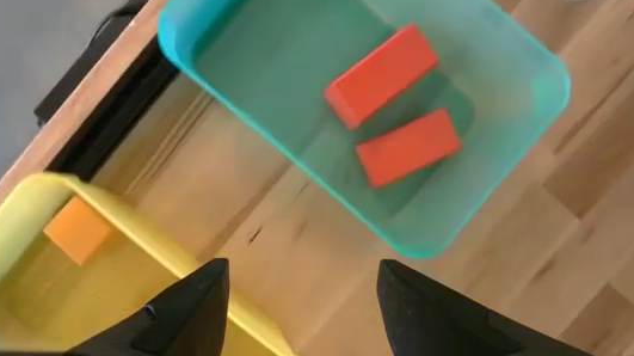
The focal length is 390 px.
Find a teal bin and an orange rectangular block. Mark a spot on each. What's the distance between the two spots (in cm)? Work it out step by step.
Teal bin: pixel (263, 45), depth: about 25.2 cm
Orange rectangular block: pixel (77, 229), depth: about 22.7 cm
Gap across the image: about 16.1 cm
Depth gap = 25.2 - 22.7 = 2.5 cm
Total distance = sqrt(gap across the image^2 + depth gap^2) = sqrt(16.1^2 + 2.5^2) = 16.3 cm
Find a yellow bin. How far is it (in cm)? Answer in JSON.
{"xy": [16, 299], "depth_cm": 25.8}
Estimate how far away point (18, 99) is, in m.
1.054
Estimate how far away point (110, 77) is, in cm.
23.9
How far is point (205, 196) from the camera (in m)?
0.258
